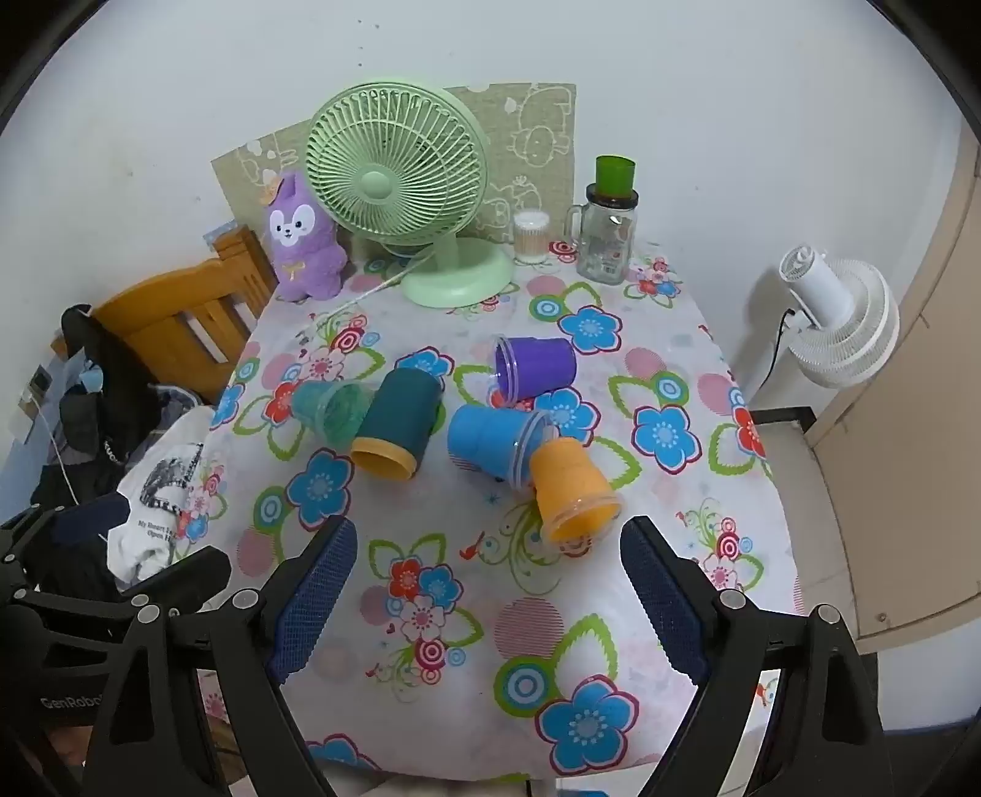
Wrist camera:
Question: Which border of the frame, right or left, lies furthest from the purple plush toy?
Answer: right

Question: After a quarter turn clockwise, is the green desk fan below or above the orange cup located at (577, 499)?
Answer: above

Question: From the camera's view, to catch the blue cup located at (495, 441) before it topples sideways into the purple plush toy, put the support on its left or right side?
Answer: left

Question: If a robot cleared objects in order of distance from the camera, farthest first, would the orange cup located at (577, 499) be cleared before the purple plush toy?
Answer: no

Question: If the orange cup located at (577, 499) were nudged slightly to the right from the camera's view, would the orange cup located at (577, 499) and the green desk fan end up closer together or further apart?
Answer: further apart

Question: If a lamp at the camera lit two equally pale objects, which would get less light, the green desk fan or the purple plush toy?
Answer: the purple plush toy

